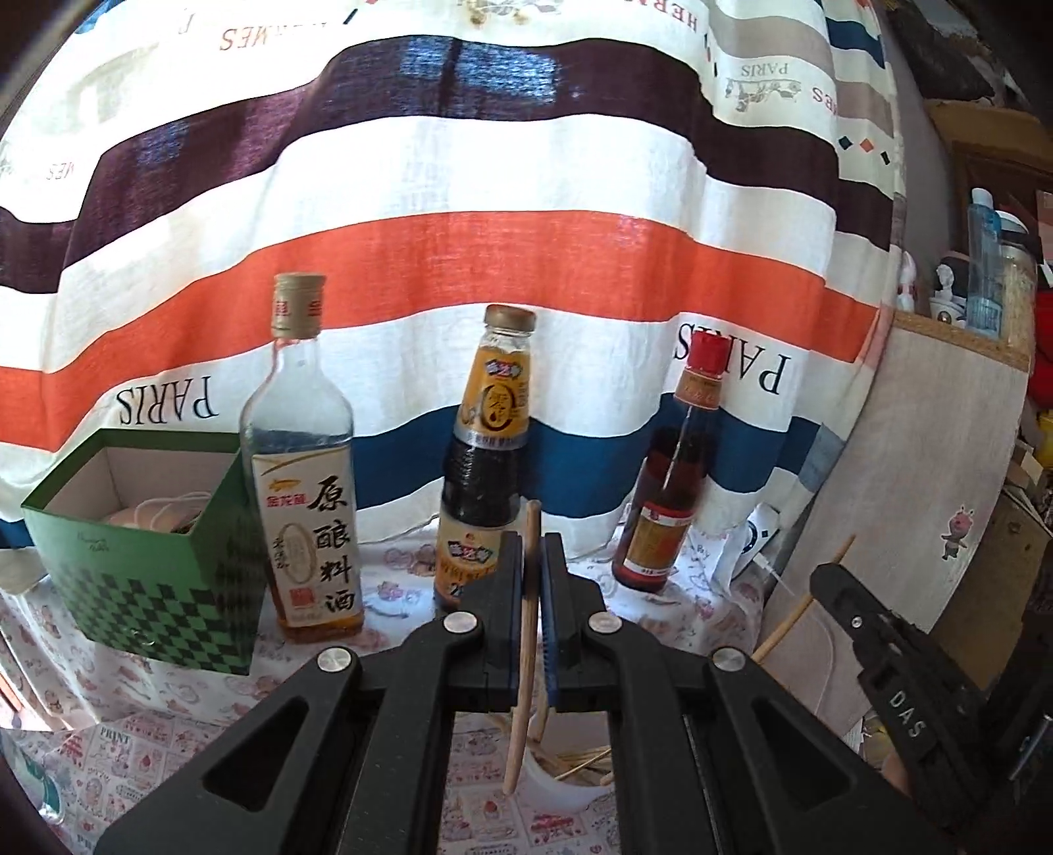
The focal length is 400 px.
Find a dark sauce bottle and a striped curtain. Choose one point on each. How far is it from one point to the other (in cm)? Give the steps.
Dark sauce bottle: at (485, 454), depth ≈ 26.4 cm
Striped curtain: at (459, 249), depth ≈ 23.7 cm
Gap across the image ≈ 13.3 cm
Depth gap = 26.4 - 23.7 = 2.7 cm
Total distance = sqrt(gap across the image^2 + depth gap^2) = sqrt(13.3^2 + 2.7^2) = 13.6 cm
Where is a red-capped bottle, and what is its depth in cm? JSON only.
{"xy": [670, 485], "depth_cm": 34.8}
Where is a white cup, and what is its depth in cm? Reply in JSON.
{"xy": [565, 786], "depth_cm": 21.4}
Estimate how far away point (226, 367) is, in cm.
22.2
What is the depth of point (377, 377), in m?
0.25
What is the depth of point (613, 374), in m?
0.25
